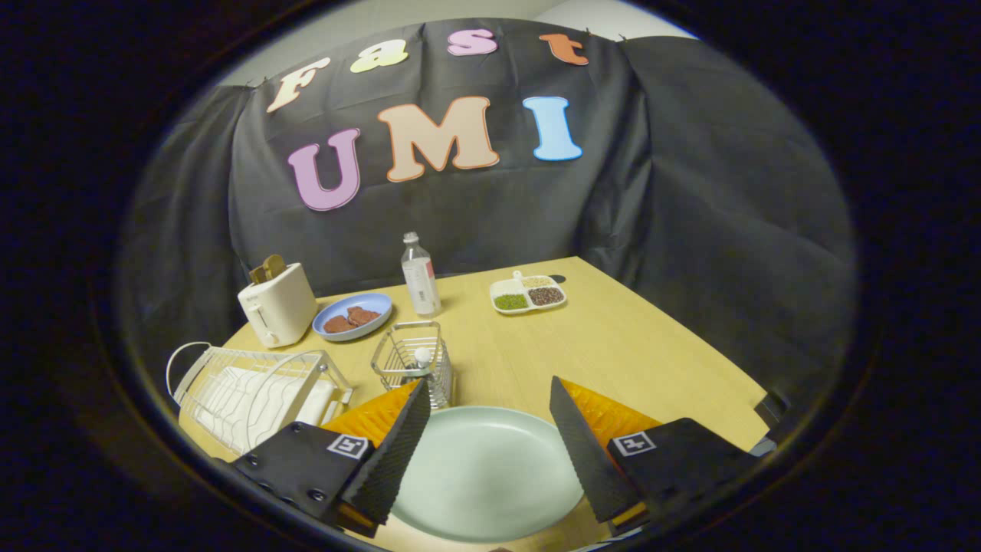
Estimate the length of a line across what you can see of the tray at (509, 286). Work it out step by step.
Actual span: about 16.4 cm
Edges: (489, 296), (558, 285)
Span in pixels = sqrt((558 - 489)^2 + (296 - 285)^2) = 70 px
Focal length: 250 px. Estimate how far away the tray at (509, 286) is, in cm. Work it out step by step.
Distance = focal length * actual span / span in pixels = 250 * 16.4 / 70 = 58.6 cm
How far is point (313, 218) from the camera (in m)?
0.70
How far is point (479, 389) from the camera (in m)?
0.34
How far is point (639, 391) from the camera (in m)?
0.28
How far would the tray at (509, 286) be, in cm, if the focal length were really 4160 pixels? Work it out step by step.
Distance = focal length * actual span / span in pixels = 4160 * 16.4 / 70 = 974.6 cm
